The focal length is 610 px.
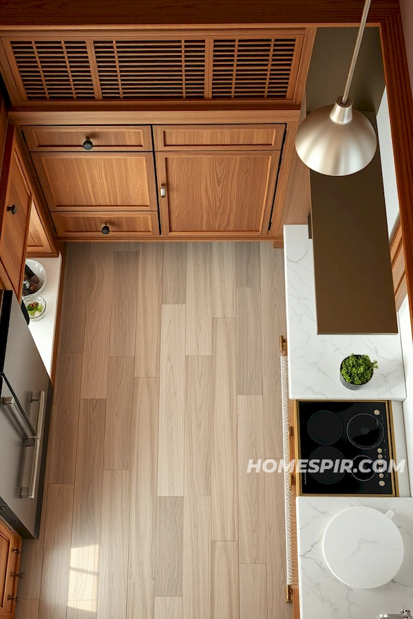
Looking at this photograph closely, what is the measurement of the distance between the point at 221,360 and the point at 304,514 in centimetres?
98

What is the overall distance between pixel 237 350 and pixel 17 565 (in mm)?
1451

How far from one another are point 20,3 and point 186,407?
1.91 metres

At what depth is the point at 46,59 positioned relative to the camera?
2275 millimetres

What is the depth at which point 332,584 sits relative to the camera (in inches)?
91.4

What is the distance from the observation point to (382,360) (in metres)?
2.72

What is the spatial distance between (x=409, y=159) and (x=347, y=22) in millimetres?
620

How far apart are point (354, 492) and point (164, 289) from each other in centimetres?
147

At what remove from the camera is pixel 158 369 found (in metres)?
3.17

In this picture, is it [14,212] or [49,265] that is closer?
[14,212]

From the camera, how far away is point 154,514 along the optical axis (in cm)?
287

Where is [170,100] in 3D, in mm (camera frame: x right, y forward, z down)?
(-144, 2436, -833)

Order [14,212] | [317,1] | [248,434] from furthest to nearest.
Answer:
[248,434] → [14,212] → [317,1]

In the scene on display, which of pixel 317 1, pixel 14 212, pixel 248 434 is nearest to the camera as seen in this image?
pixel 317 1

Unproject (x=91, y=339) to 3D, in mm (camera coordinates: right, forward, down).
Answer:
(-610, 3248, 159)

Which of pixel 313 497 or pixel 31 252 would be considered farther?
pixel 31 252

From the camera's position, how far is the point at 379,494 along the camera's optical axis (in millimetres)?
2502

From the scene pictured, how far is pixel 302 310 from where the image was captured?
286cm

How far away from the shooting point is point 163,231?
326 centimetres

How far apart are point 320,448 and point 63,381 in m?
1.36

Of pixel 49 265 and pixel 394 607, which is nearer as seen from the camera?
pixel 394 607

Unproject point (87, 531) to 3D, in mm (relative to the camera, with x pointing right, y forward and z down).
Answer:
(-552, 2840, 1036)

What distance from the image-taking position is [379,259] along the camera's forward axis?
1920 millimetres
